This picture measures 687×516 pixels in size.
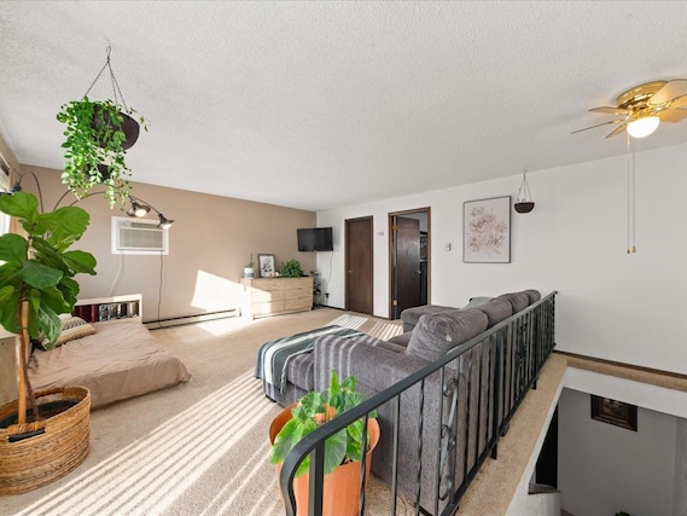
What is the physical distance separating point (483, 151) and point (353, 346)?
97.9 inches

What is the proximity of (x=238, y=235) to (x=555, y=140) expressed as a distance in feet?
16.1

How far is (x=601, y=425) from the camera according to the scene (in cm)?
333

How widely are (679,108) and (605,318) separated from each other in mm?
2146

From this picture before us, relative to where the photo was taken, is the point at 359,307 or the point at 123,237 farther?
the point at 359,307

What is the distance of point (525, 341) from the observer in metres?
2.29

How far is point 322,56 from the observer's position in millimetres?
1519

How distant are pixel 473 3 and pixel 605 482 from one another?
4.97m

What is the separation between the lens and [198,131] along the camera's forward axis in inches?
94.1

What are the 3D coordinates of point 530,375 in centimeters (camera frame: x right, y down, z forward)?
(162, 102, 245)

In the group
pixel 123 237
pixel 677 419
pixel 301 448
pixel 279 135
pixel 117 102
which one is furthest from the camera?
pixel 123 237

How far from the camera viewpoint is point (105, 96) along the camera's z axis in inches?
73.0

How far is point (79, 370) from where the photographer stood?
81.4 inches

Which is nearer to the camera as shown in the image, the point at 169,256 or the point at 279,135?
the point at 279,135

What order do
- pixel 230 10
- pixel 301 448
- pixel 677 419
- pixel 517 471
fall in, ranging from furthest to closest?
pixel 677 419 > pixel 517 471 > pixel 230 10 > pixel 301 448

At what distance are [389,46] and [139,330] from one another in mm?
3683

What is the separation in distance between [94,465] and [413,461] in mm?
1779

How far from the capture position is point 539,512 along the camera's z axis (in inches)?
83.4

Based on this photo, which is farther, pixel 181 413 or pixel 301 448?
pixel 181 413

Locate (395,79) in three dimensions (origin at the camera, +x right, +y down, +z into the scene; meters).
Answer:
(0.32, -1.11, 1.72)

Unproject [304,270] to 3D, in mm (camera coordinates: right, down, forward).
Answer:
(-932, 289, 6500)

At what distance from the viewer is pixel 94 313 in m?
3.62

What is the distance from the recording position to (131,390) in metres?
2.18
